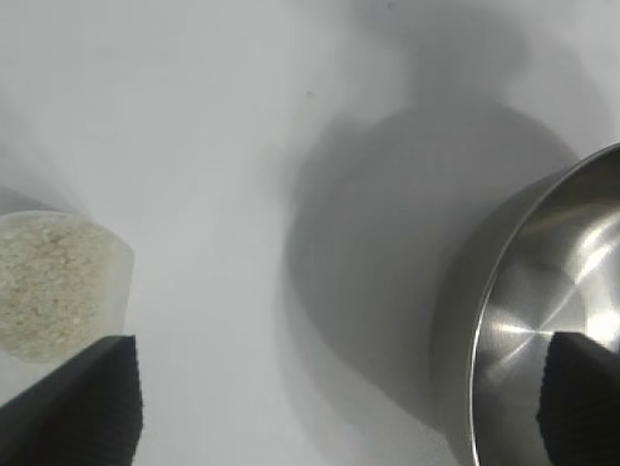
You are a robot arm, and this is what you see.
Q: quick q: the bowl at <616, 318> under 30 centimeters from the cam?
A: no
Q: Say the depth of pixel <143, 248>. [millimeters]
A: 306 millimeters
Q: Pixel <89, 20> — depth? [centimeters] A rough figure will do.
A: 29 centimeters
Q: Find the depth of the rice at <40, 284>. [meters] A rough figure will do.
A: 0.29 meters
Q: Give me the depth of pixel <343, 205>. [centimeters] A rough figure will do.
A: 33 centimeters
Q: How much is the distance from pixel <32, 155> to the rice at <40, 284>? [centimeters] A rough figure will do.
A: 6 centimeters
